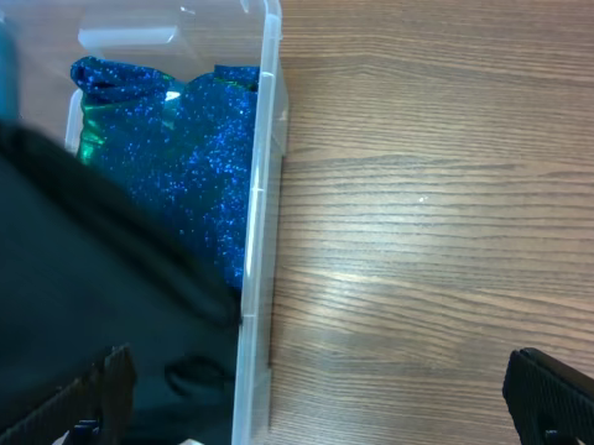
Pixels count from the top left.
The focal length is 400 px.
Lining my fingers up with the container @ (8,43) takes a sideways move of 28.2 cm left.
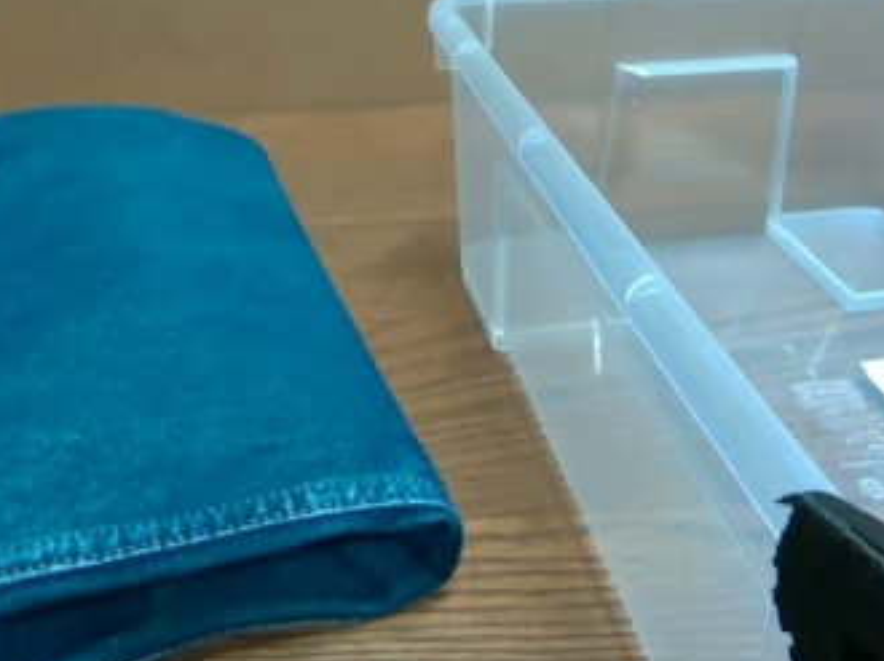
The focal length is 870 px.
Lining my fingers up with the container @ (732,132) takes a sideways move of 18.3 cm right.
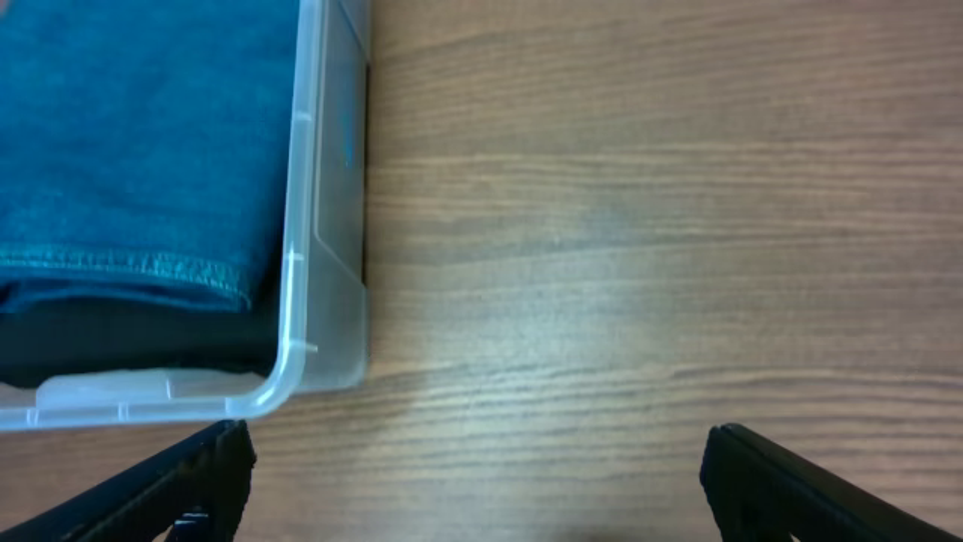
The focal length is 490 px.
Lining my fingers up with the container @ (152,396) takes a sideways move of 16.1 cm left.
